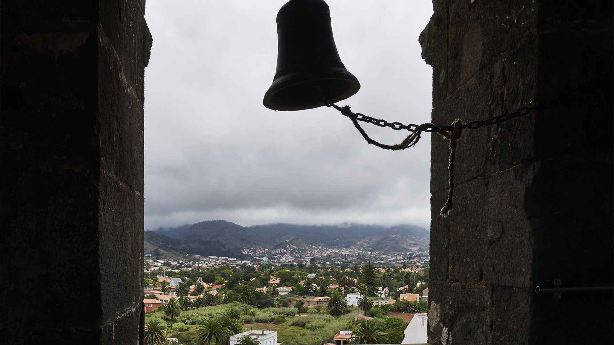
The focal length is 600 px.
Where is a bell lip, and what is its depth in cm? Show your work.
Pixel: (299, 81)
Edges: (264, 95), (358, 81)
Apparent size = √((358 - 264)² + (95 - 81)²) = 95 px
Real size ≈ 51.5 cm
Distance from the camera = focal length × real size / apparent size = 600 × 51.5 / 95 = 325.3 cm
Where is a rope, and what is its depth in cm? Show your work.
Pixel: (451, 163)
Edges: (447, 215), (458, 118)
Apparent size = √((458 - 447)² + (215 - 118)²) = 98 px
Real size ≈ 48.6 cm
Distance from the camera = focal length × real size / apparent size = 600 × 48.6 / 98 = 297.6 cm
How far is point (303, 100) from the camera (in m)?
3.506
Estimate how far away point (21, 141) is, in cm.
226.7
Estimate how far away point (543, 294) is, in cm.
249.2
